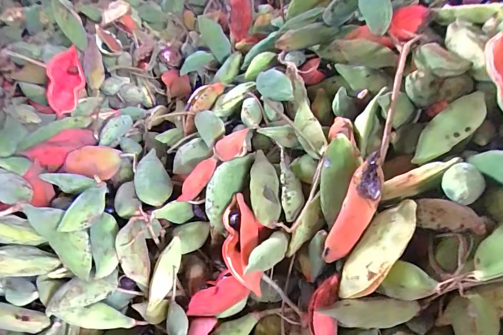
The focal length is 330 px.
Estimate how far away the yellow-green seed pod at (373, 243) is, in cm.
30.1
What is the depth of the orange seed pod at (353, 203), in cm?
30.2
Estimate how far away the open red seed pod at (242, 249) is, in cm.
37.2
